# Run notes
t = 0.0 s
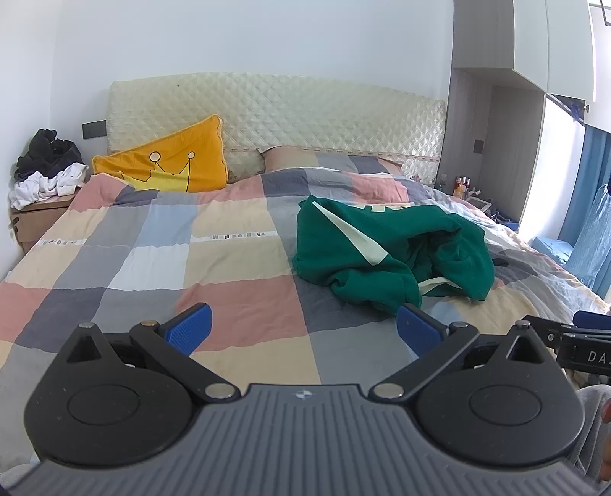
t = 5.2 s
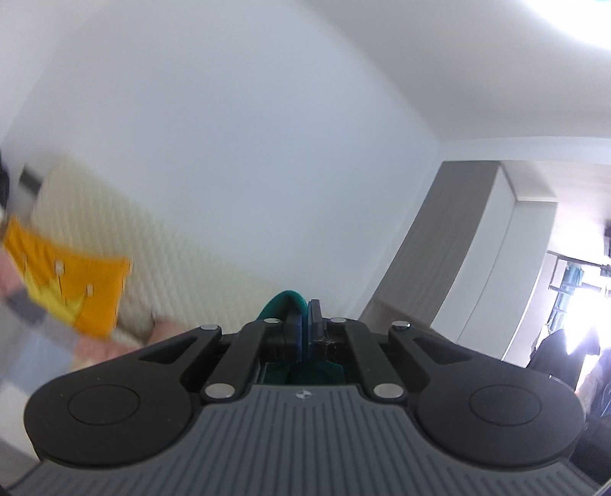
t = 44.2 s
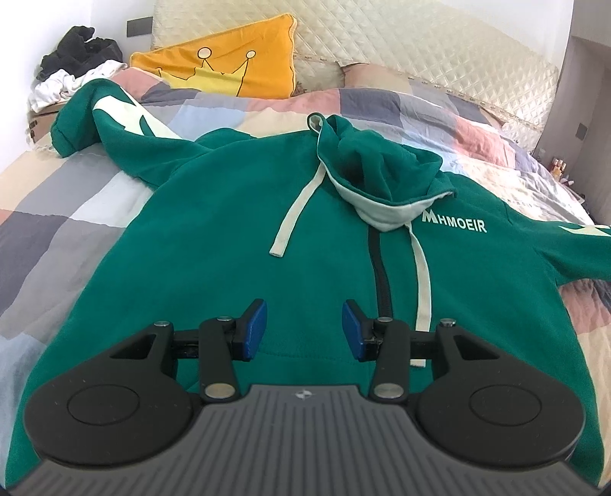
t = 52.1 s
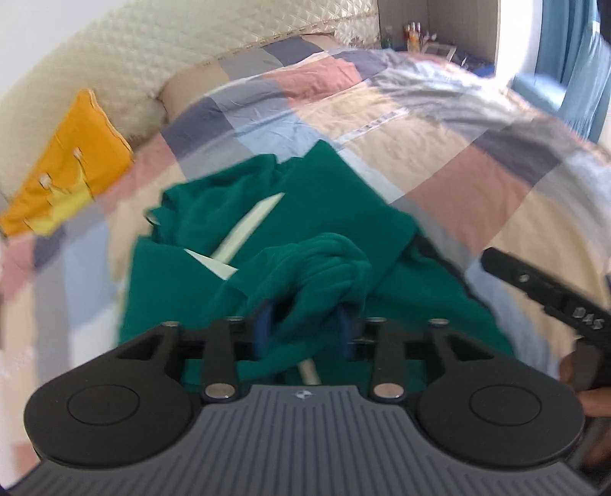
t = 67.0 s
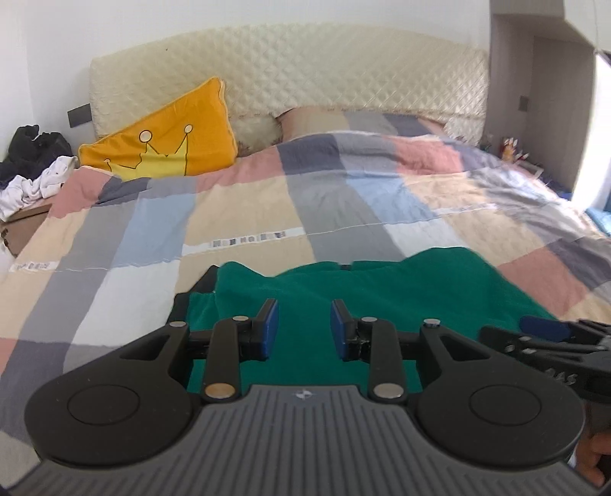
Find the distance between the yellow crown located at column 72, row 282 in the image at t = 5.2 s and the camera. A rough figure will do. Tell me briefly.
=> Its depth is about 854 millimeters.
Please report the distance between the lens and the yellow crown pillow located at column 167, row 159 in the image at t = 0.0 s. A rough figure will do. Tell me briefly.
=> It's 1089 millimeters away.
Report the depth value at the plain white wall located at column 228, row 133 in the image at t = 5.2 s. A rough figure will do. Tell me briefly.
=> It's roughly 1309 millimeters from the lens.
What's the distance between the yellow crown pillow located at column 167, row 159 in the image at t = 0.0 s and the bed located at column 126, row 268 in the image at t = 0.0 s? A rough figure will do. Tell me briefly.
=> They're about 675 millimeters apart.
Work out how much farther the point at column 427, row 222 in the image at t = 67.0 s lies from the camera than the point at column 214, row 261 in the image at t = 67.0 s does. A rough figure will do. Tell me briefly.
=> That's about 122 millimeters.
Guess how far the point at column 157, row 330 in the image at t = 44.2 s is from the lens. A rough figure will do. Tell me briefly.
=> Approximately 89 millimeters.
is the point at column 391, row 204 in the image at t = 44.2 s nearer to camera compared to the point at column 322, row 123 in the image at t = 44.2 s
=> yes
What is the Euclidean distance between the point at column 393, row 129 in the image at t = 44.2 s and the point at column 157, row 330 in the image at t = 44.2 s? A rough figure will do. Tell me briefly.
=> It comes to 719 millimeters.
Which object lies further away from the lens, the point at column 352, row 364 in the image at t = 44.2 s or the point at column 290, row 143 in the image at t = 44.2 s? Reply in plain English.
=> the point at column 290, row 143 in the image at t = 44.2 s
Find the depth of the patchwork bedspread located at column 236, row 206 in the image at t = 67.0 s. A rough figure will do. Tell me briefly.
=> Maybe 639 millimeters.
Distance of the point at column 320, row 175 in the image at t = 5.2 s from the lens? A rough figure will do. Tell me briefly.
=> About 1538 millimeters from the camera.
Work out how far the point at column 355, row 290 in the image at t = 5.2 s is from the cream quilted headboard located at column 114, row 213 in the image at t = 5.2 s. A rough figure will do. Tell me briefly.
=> ~1400 millimeters
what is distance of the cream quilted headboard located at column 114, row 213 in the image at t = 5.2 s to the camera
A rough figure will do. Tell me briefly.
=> Roughly 1057 millimeters.
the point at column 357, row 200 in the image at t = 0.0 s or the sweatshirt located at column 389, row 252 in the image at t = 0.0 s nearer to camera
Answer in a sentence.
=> The sweatshirt located at column 389, row 252 in the image at t = 0.0 s is closest.
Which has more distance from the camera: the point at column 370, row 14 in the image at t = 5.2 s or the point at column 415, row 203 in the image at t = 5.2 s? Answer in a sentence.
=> It would be the point at column 415, row 203 in the image at t = 5.2 s.
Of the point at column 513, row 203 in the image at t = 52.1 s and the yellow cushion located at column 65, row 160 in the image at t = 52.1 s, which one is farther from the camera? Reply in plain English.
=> The yellow cushion located at column 65, row 160 in the image at t = 52.1 s.
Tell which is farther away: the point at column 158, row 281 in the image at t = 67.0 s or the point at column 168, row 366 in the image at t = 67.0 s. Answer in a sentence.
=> The point at column 158, row 281 in the image at t = 67.0 s is further.
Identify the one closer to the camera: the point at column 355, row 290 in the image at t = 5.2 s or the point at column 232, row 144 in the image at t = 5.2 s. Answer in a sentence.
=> That would be the point at column 232, row 144 in the image at t = 5.2 s.
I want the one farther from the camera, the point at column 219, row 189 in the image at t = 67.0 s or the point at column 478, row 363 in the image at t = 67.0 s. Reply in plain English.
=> Probably the point at column 219, row 189 in the image at t = 67.0 s.
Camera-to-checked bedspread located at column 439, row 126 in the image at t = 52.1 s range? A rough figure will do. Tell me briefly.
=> It's about 603 millimeters away.
